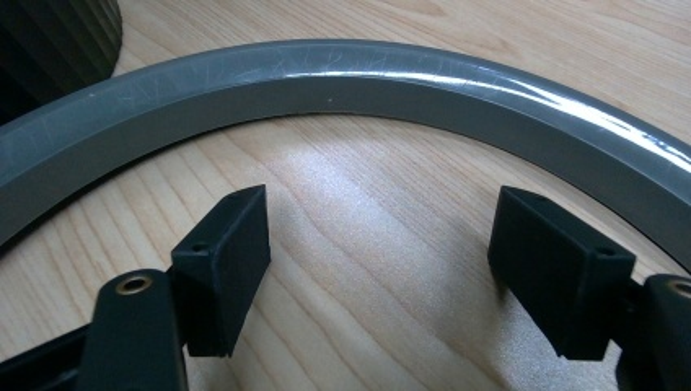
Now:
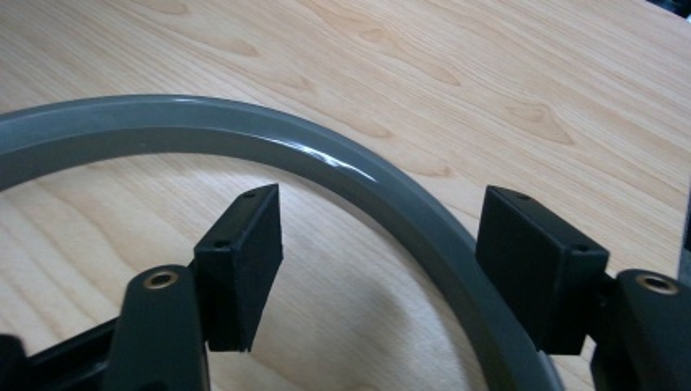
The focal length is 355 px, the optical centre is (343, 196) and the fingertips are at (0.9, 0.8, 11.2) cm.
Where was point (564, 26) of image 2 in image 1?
out of view
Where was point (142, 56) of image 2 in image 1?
[322, 15]
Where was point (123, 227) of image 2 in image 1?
[315, 191]
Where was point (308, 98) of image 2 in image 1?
[511, 62]
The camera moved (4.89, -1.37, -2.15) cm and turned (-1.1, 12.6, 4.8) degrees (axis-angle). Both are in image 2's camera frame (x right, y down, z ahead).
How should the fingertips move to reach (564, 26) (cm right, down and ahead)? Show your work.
Match in image 1: out of view, so can't triangulate
Depth by eye: about 24.1 cm
Right of the camera: about 15.2 cm
Down from the camera: about -11.6 cm
From the fingertips = (right, down, depth) - fingertips = (15.2, -11.6, 24.1) - (0.9, 0.8, 11.2) = (14.3, -12.4, 12.9) cm
Is that point where the fingertips would close? no
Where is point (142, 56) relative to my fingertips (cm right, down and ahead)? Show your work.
Match in image 1: (322, 15)
Lens distortion: small
With the camera's turn undone = (322, 15) rotated by (1.1, -12.6, -4.8) degrees = (224, 4)
Shift in x = 224 - 142 = 82 px
Pixels from centre = 224 - 343 = -119 px
Depth = (focal length * move right - pixels from centre * move ahead) / shift = (355 * 4.89 - (-119) * (-2.15)) / 82 = (1735.95 - 255.85) / 82 = 1480.1 / 82 = 18.0 cm
Right of the camera = (x - centre x) * depth / focal length = (142 - 343) * 18.0 / 355 = -10.2 cm
Down from the camera = (y - centre y) * depth / focal length = (56 - 196) * 18.0 / 355 = -7.1 cm
From the fingertips = (right, down, depth) - fingertips = (-10.2, -7.1, 18.0) - (0.9, 0.8, 11.2) = (-11.1, -7.9, 6.8) cm
Is that point where the fingertips would close? no
